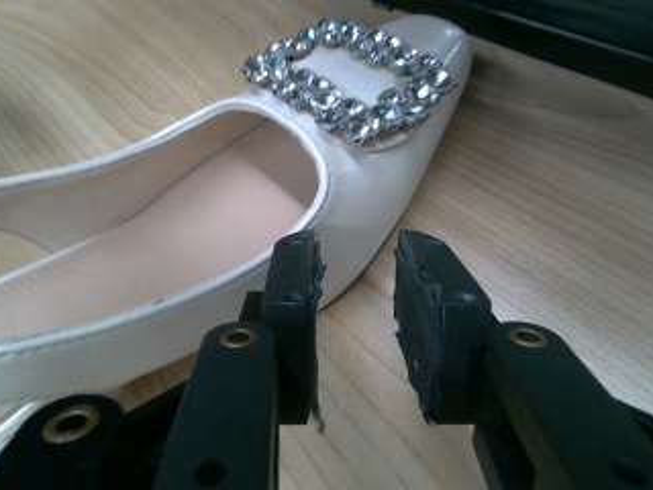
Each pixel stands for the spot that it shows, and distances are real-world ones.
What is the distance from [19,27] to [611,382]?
0.36 m

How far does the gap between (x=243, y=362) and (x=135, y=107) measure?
18.8 centimetres

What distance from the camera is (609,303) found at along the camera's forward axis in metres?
0.12

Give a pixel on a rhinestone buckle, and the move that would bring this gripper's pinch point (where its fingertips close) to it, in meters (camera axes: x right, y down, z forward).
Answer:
(352, 84), offset (-0.001, -0.050, 0.009)

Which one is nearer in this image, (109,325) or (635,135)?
(109,325)

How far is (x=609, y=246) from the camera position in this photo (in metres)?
0.12

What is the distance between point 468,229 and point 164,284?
0.333 ft

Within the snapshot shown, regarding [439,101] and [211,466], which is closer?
[211,466]

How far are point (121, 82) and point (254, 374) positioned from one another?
21.3cm

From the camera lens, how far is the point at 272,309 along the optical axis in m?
0.07

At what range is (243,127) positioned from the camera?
147mm

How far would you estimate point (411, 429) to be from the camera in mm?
118

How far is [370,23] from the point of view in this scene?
19.1 centimetres

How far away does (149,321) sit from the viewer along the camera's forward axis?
7.9 cm

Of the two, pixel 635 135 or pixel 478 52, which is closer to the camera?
pixel 635 135

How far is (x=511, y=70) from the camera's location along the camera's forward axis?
6.30 inches

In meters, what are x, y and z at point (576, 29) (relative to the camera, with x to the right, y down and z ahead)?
(0.082, -0.070, 0.145)

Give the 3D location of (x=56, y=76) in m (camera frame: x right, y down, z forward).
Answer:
(-0.151, -0.094, 0.244)
